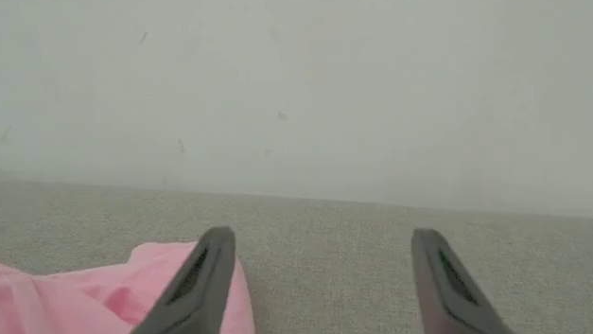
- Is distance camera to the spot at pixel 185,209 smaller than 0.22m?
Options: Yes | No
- No
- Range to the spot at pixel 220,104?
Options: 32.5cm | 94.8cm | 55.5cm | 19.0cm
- 55.5cm
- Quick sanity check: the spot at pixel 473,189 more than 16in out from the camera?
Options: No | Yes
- Yes
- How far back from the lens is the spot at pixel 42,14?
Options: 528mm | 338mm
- 528mm
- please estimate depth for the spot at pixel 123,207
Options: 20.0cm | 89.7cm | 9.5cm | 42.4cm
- 42.4cm
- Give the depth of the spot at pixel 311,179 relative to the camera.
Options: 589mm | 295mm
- 589mm
